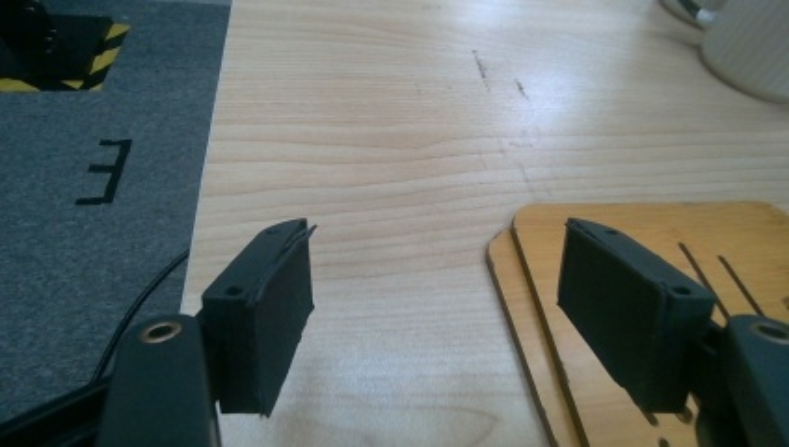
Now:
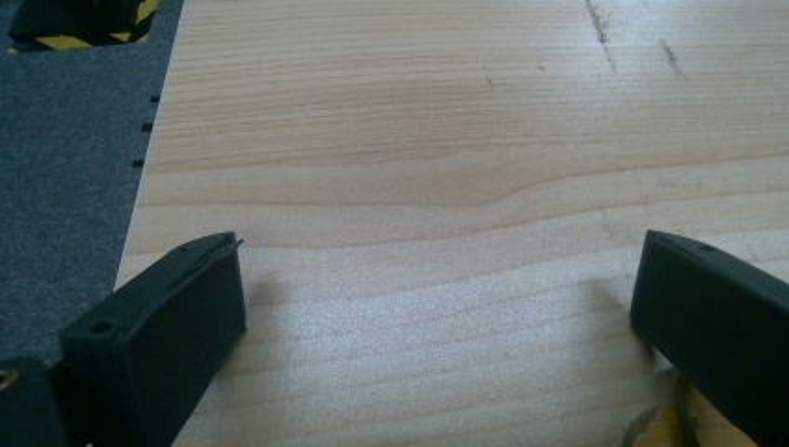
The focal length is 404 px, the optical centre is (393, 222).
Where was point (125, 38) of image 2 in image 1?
[77, 85]
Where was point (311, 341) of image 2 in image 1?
[322, 205]
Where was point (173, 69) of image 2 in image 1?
[223, 72]
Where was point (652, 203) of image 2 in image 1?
[506, 153]
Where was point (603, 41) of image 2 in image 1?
[483, 77]
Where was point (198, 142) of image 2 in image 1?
[244, 110]
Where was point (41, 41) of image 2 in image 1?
out of view
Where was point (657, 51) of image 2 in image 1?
[513, 83]
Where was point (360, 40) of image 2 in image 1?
[341, 65]
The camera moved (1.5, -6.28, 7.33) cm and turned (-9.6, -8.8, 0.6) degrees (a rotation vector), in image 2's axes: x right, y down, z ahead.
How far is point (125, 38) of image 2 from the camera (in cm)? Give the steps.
Match in image 1: (77, 85)
Lens distortion: small
Without the rotation = (77, 85) rotated by (9.6, 8.8, -0.6) degrees = (148, 26)
Parallax in x = 148 - 125 = 23 px
Pixels from centre = 148 - 393 = -245 px
Depth = (focal length · move right - pixels from centre · move ahead) / parallax = (404 · 1.5 - (-245) · 7.33) / 23 = (606 - (-1795.85)) / 23 = 2401.85 / 23 = 104.4 cm
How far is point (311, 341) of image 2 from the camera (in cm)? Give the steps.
Match in image 1: (322, 205)
Lens distortion: small
Without the rotation = (322, 205) rotated by (9.6, 8.8, -0.6) degrees = (384, 137)
Parallax in y = 137 - 341 = -204 px
Pixels from centre = 137 - 222 = -85 px
Depth = (focal length · move down - pixels from centre · move ahead) / parallax = (404 · (-6.28) - (-85) · 7.33) / (-204) = (-2537.12 - (-623.05)) / (-204) = -1914.07 / (-204) = 9.4 cm
